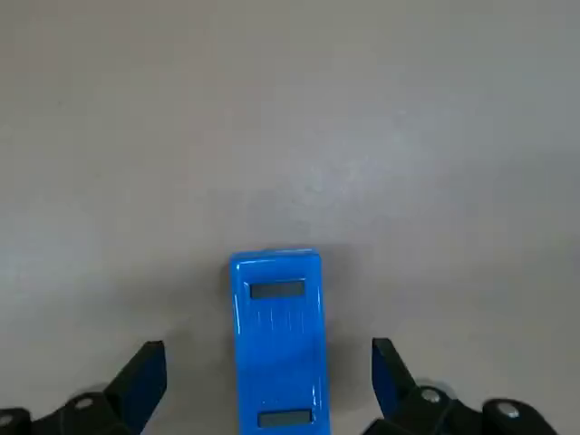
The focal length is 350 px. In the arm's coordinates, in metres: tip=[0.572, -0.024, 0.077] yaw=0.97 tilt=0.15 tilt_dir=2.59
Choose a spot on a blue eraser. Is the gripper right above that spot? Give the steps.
Blue eraser: pixel (275, 326)
Going straight down, the gripper lands at: (276, 320)
Error right in the image: about -0.001 m
Error up in the image: about -0.003 m
Image right, in the arm's axes = (cos(yaw), sin(yaw)) = (cos(0.97), sin(0.97)) = (0.565, 0.825)
Image up, in the arm's axes = (-sin(yaw), cos(yaw)) = (-0.825, 0.565)
Move = error right * image right + error up * image up = -0.001 * (0.565, 0.825) + (-0.003) * (-0.825, 0.565) = (0.002, -0.003) m
New position = tip + move = (0.572, -0.024) + (0.002, -0.003) = (0.574, -0.027) m
Distance to move = sqrt(0.002^2 + (-0.003)^2) = 0.004 m
Lined up (within 0.02 m)? 0.004 < 0.02, so yes
